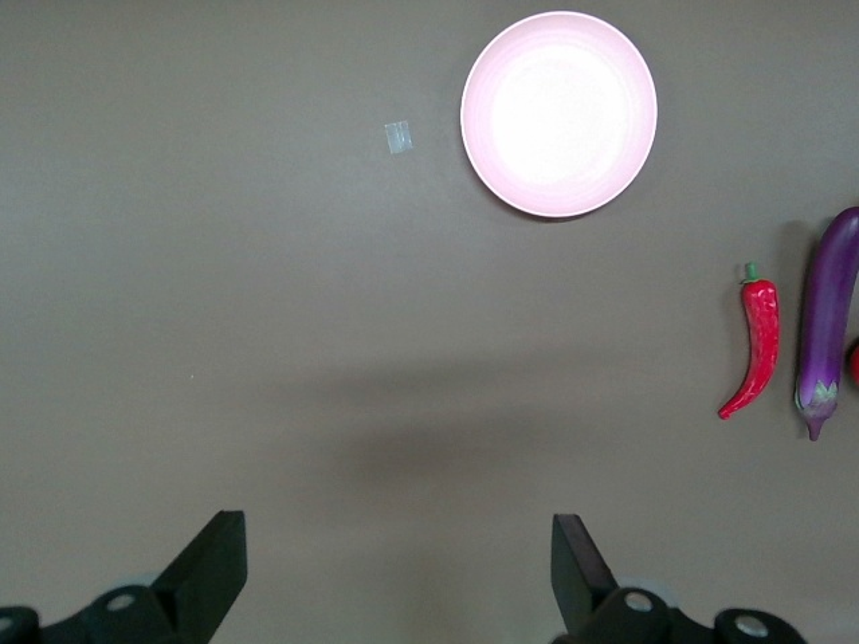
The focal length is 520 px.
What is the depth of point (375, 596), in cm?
62.0
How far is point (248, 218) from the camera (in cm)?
55.7
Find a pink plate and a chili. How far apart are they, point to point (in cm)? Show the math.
Pink plate: at (559, 97), depth ≈ 53.4 cm
Chili: at (759, 291), depth ≈ 54.6 cm
Gap in the image plane ≈ 29.4 cm
Depth gap = 54.6 - 53.4 = 1.2 cm
Straight-line distance = sqrt(gap in the image plane^2 + depth gap^2) = sqrt(29.4^2 + 1.2^2) = 29.4 cm
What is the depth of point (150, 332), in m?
0.575
